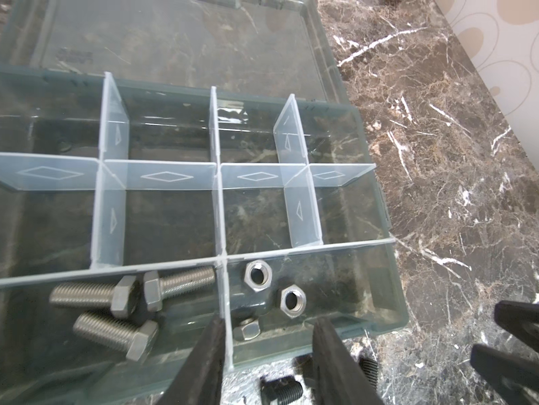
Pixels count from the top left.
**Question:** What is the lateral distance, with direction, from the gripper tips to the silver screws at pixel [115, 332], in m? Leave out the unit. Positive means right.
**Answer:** -0.102

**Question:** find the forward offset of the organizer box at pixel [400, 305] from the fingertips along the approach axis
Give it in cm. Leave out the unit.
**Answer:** 7.2

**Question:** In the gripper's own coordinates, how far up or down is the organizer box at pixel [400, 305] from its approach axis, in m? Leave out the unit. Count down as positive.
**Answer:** +0.071

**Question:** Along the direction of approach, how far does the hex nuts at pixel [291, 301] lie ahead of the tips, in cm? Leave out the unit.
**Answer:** 8.4

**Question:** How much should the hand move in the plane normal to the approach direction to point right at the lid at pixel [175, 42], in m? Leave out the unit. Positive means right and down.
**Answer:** -0.100, -0.122

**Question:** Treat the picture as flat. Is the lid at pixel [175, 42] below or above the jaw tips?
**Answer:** above

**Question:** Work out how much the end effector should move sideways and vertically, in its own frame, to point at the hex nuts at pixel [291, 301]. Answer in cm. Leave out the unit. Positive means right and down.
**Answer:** +2.2, +8.0

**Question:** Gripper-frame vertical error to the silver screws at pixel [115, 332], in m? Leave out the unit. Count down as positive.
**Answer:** +0.054

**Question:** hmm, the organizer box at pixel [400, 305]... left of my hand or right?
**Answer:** right

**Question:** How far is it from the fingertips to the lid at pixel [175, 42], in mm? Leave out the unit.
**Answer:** 285

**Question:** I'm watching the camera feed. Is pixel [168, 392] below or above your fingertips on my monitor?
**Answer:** below

